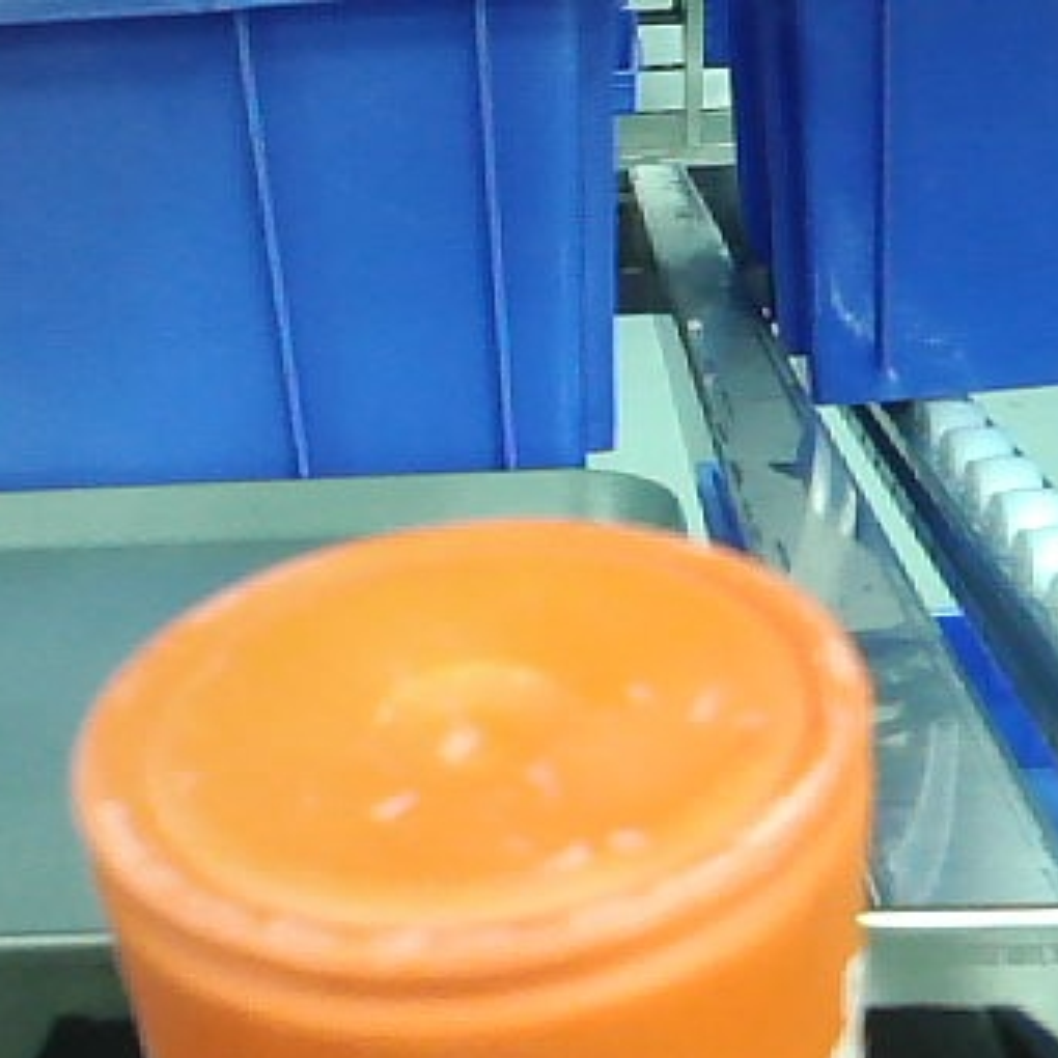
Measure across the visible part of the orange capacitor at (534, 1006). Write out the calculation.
True span ≈ 3.9 cm
Opposite edges: (132, 1006), (860, 1006)
Apparent span = 860 - 132 = 728 px
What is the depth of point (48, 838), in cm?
33.6
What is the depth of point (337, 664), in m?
0.090
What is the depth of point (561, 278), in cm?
46.8
